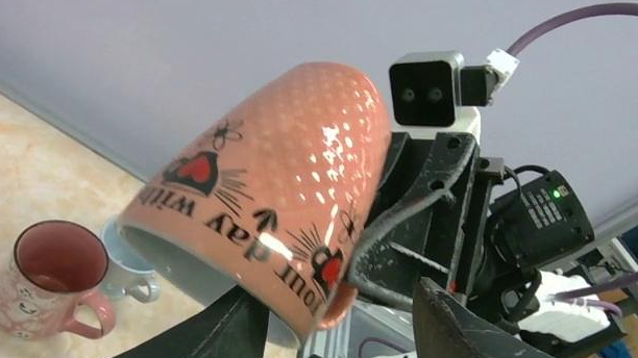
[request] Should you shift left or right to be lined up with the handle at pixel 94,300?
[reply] left
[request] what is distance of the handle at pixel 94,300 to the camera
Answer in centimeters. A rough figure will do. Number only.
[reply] 46
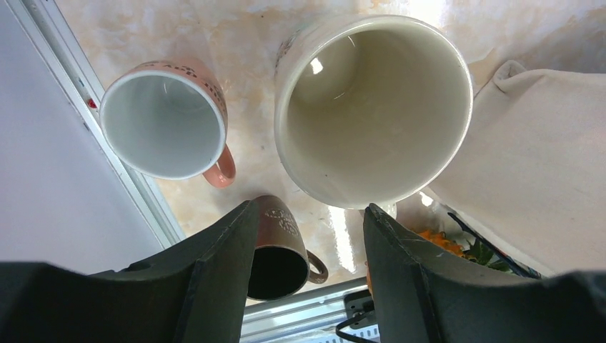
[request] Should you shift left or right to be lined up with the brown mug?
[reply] left
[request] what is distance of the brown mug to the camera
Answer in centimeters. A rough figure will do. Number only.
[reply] 28
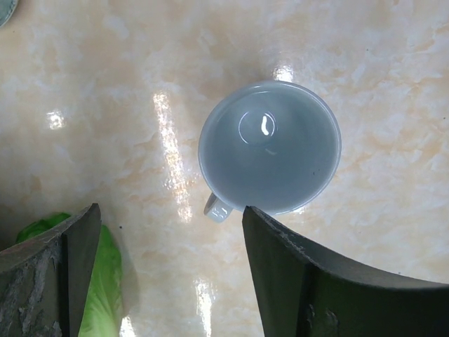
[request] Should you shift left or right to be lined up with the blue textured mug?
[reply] right
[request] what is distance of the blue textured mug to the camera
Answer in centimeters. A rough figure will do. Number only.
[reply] 26
